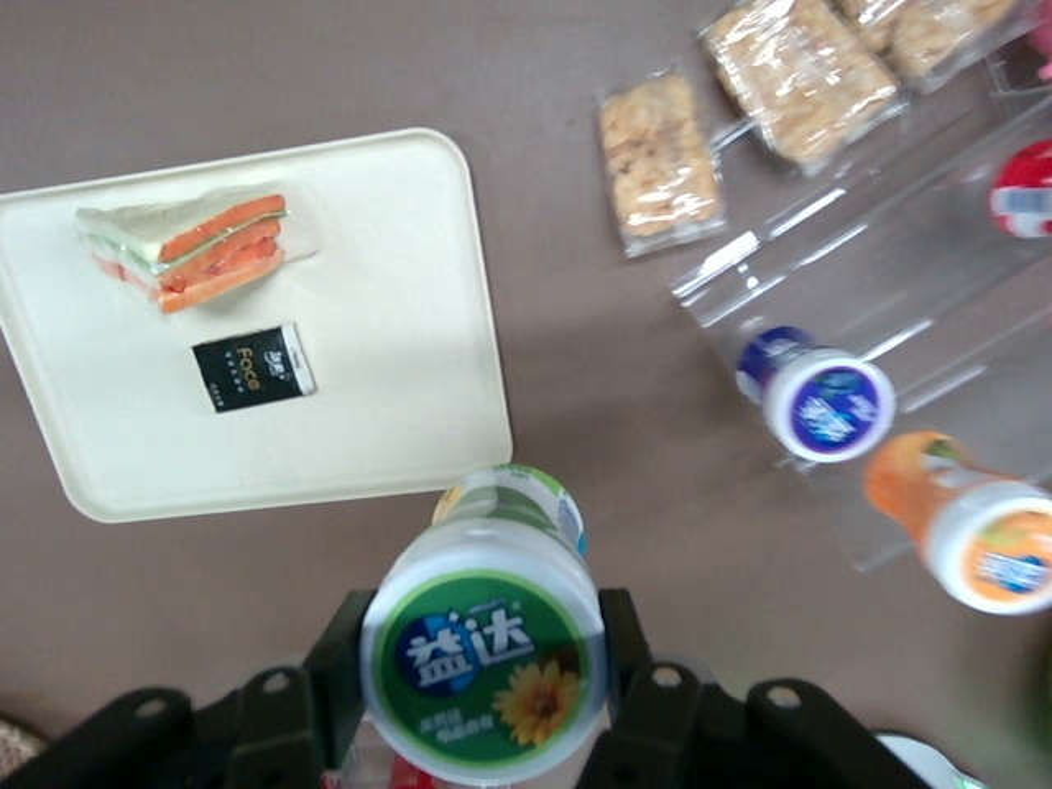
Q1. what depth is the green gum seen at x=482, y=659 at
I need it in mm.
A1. 129 mm

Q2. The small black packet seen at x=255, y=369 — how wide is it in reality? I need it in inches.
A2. 2.1 in

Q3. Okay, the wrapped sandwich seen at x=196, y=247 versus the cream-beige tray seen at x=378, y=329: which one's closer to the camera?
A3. the wrapped sandwich

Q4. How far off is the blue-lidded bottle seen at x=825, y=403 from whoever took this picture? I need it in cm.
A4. 30.3 cm

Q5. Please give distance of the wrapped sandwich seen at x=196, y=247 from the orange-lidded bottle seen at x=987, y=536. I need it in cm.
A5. 44.2 cm

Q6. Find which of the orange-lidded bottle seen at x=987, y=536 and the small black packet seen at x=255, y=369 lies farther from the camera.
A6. the small black packet

